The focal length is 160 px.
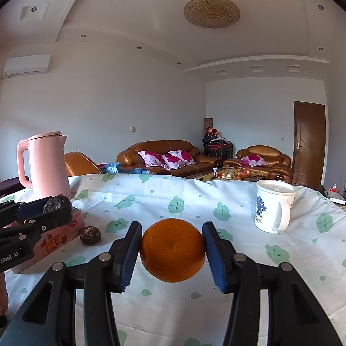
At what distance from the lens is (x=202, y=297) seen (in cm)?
15.7

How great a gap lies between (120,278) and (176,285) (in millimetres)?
156

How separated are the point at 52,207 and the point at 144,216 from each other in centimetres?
24.9

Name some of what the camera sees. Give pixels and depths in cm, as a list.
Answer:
- orange (172,253): 9.2 cm
- white mug (274,209): 27.4 cm

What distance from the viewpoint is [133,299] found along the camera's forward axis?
152 millimetres

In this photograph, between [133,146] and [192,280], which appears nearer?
[192,280]

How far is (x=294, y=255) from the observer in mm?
203

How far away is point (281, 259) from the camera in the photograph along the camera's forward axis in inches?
7.95

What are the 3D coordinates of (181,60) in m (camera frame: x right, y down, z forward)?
(0.206, -2.695, 3.220)

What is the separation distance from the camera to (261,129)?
3674 mm

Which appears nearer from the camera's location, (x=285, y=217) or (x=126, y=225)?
(x=285, y=217)

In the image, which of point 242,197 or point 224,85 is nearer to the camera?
point 242,197

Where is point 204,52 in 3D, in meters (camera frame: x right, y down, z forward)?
(0.688, -2.651, 2.799)

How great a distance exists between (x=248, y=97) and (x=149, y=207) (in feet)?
14.650

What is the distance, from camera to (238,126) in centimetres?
408.2

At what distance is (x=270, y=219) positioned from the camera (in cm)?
28.3

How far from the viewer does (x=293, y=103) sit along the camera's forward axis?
2.968m

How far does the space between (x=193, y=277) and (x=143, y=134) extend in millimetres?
3209
